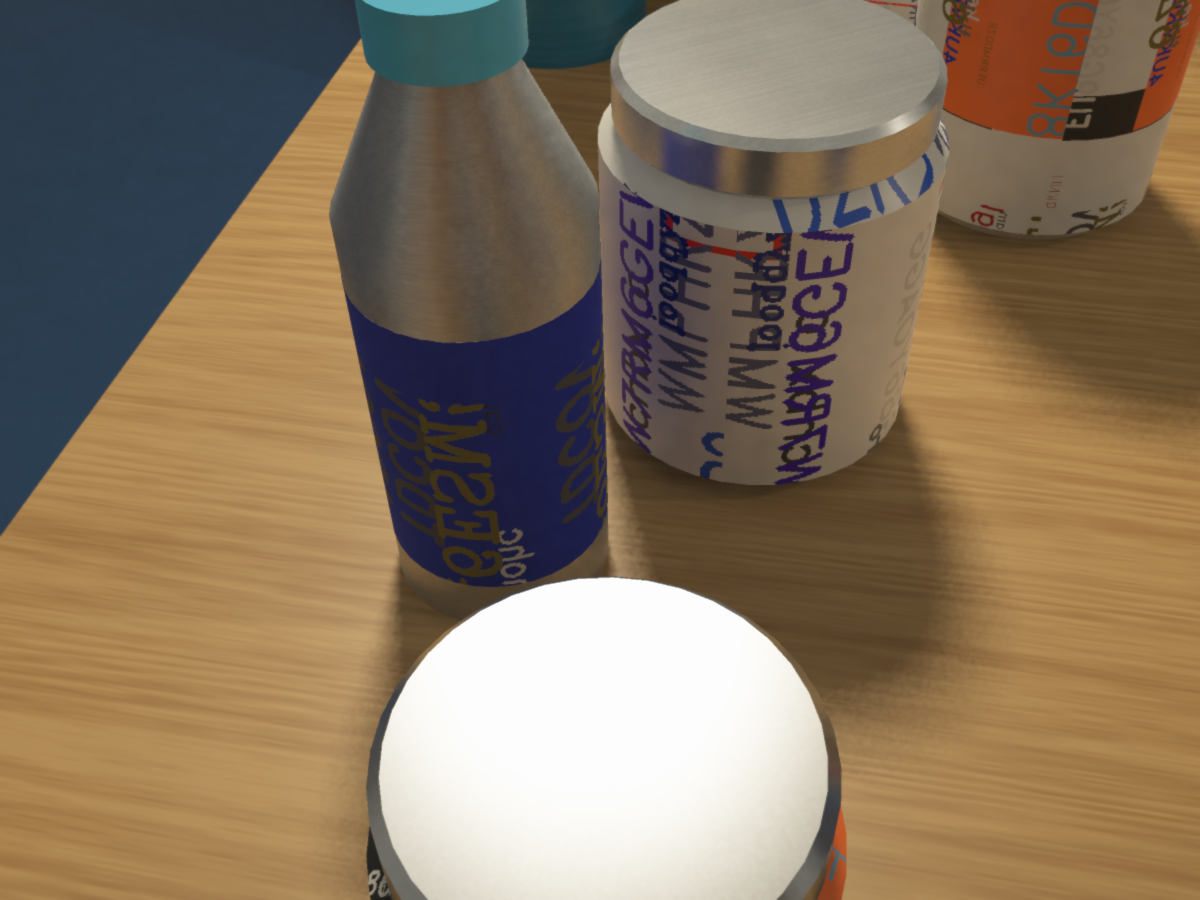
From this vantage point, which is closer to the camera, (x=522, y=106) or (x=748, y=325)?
(x=522, y=106)

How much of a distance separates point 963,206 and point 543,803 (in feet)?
1.003

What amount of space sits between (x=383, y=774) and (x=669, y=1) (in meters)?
0.455

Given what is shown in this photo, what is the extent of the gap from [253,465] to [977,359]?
212 mm

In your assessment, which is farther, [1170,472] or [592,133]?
[592,133]

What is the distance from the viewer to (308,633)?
305 mm

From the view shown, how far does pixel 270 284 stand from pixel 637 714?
10.90 inches

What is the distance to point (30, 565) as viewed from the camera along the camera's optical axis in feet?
1.058

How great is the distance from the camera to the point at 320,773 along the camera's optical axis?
27.7 centimetres

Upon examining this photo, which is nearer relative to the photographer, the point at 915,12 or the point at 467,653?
the point at 467,653

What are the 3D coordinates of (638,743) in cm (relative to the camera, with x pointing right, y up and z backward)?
(0.5, -3.9, -16.6)

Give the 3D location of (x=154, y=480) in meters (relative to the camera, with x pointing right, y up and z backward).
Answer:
(-0.123, -0.008, -0.343)

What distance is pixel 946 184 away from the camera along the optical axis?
16.12 inches

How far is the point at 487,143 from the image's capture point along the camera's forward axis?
22.5 centimetres

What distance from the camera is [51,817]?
0.888 ft

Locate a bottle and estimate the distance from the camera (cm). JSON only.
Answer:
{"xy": [475, 305], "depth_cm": 23.6}

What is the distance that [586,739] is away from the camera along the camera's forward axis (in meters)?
0.167

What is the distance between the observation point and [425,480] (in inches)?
10.76
